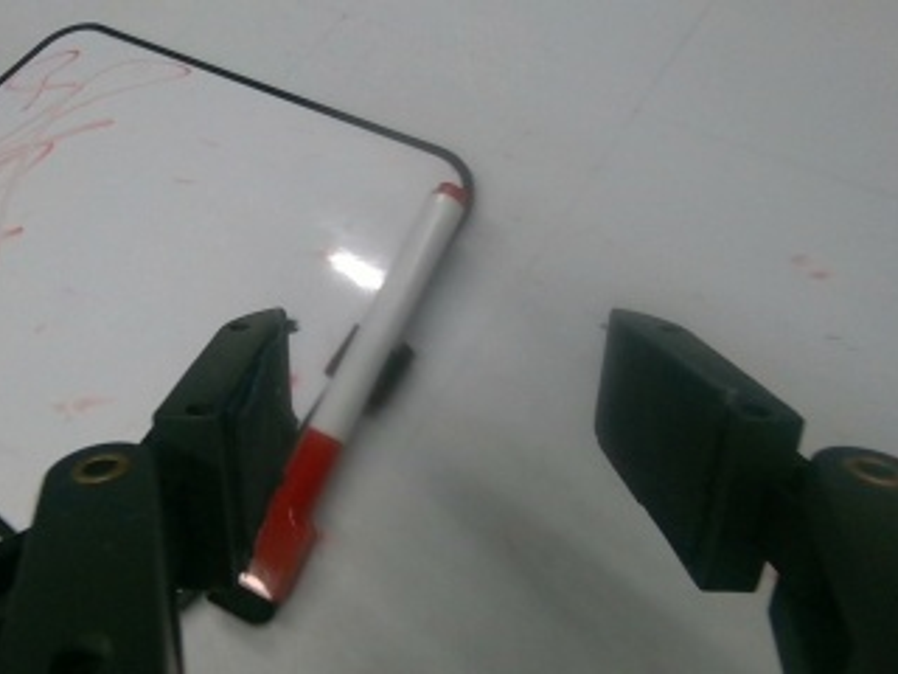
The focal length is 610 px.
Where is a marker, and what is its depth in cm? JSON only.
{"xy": [287, 529], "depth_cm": 14.4}
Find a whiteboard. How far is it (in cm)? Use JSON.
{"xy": [144, 200], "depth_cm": 20.3}
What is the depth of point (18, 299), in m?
0.191
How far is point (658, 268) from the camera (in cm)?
16.7
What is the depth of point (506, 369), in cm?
16.0
